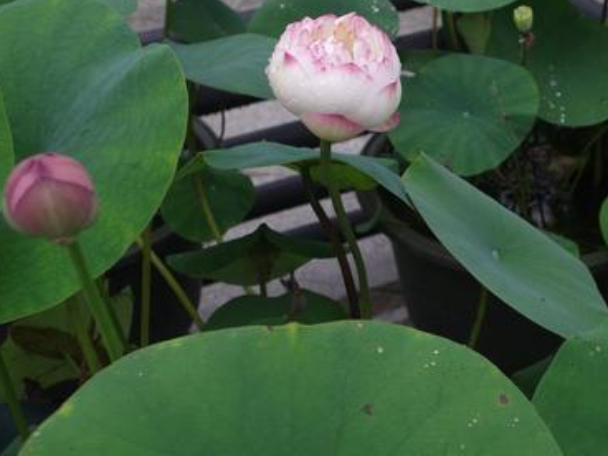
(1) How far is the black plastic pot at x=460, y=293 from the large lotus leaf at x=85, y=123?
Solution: approximately 0.85 metres
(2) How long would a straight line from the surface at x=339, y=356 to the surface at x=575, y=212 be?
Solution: approximately 1.20 metres
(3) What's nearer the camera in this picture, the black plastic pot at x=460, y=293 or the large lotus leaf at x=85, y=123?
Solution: the large lotus leaf
